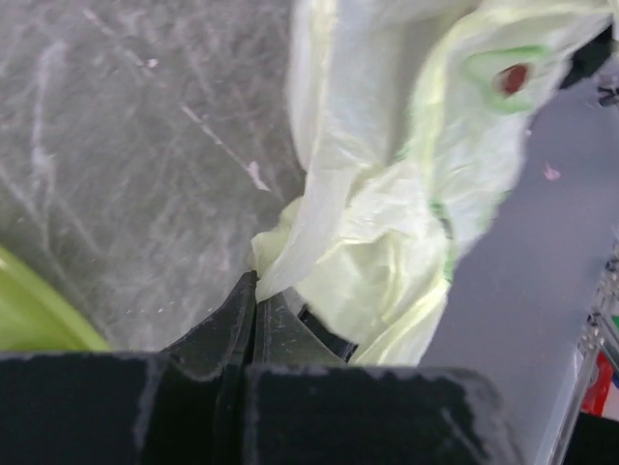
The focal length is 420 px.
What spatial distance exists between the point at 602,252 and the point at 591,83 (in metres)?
0.307

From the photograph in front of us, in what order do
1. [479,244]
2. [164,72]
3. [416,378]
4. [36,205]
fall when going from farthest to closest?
[479,244], [164,72], [36,205], [416,378]

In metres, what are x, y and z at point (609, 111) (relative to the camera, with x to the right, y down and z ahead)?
(0.568, -0.228, 0.828)

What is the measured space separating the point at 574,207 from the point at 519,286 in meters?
0.208

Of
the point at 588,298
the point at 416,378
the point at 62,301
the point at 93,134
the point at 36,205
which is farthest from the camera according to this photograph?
the point at 588,298

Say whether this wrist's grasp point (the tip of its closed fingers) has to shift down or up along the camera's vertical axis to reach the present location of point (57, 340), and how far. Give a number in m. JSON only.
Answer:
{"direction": "down", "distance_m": 0.059}

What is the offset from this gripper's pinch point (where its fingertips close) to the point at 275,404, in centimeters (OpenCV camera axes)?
(1.4, -0.5, -11.7)

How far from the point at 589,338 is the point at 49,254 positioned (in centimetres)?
84.6

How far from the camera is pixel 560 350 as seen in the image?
28.14 inches

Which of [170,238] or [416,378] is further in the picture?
[170,238]

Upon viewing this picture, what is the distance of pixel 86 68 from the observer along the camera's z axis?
1.034 feet

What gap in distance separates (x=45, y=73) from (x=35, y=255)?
0.137 m

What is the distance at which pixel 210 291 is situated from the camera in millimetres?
371

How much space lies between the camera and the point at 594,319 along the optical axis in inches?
30.36

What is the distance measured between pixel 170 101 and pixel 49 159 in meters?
0.109

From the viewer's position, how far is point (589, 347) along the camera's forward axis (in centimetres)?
76.5

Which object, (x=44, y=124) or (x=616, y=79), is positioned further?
(x=616, y=79)

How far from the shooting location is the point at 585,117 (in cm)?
77.0

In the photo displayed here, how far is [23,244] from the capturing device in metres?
0.289

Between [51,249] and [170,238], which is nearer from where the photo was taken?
[51,249]

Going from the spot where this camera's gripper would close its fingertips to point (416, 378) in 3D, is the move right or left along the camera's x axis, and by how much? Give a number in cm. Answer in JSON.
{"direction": "right", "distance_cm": 2.6}

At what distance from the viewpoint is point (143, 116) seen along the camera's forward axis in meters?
0.340

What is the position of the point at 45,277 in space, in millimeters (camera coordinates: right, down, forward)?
(-197, 34, 297)

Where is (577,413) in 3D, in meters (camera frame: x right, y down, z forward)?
(0.461, 0.311, 0.744)

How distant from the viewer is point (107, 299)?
1.053ft

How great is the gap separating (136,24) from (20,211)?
179 mm

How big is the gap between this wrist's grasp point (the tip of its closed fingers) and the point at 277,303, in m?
0.038
